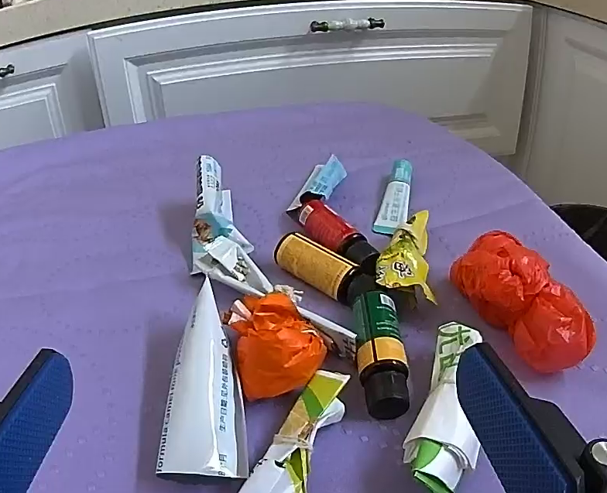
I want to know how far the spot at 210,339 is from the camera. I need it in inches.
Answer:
Relative to the camera, the spot at 210,339 sits at a depth of 8.3 inches.
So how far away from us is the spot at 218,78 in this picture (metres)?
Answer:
The z-distance from the camera to the spot at 218,78 is 0.688 metres.
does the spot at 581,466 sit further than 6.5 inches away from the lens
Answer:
No.
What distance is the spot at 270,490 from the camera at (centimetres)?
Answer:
From the viewpoint of this photo, the spot at 270,490 is 16.3 centimetres away.
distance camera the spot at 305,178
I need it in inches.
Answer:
Along the camera's viewing axis, the spot at 305,178 is 15.8 inches out.
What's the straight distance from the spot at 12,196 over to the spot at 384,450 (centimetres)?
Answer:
The spot at 384,450 lies at a distance from the spot at 12,196 of about 39.7 centimetres.
